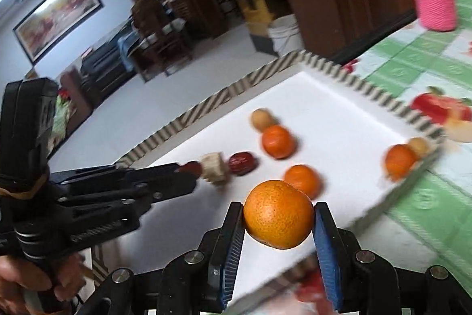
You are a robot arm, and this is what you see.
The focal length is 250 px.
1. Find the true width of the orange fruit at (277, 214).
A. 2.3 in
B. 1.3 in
B
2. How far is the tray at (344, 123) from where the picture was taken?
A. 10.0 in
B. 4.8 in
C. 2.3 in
A
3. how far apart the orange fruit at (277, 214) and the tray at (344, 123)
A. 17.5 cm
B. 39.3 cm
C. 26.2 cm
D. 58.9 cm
A
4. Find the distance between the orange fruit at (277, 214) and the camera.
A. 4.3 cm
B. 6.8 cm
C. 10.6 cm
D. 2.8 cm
C
